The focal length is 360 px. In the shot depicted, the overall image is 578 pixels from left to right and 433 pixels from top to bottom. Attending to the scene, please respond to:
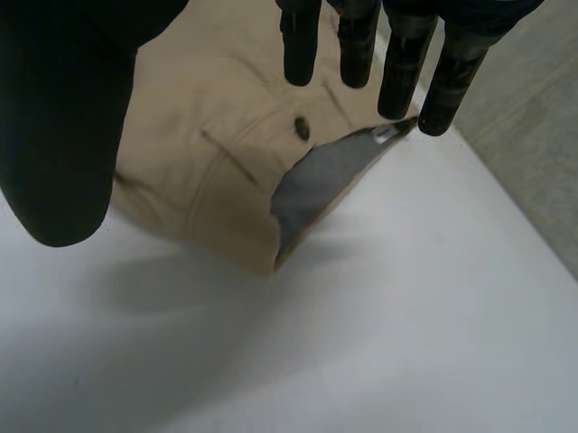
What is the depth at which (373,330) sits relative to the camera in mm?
206

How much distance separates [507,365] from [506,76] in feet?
1.724

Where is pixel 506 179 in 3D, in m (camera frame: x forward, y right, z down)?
(0.596, 0.372, -0.057)

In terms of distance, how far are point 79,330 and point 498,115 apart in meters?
0.684

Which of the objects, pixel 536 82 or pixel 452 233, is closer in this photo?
pixel 452 233

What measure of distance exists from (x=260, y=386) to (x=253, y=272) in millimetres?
56

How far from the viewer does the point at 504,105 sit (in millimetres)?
600

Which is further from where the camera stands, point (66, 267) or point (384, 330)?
point (384, 330)

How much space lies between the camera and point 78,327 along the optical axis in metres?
0.126

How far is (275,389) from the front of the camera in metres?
0.152

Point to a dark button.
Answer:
[302,129]

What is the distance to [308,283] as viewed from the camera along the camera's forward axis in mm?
200

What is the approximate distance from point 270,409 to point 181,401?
3.8 centimetres

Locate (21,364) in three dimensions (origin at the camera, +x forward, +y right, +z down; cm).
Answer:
(11.3, -8.5, 4.8)

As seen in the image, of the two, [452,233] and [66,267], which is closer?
[66,267]

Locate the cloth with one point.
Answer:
(200, 145)

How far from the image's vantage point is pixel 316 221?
23.9 cm

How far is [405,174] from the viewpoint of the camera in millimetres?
374

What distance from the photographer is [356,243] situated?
24.8 centimetres
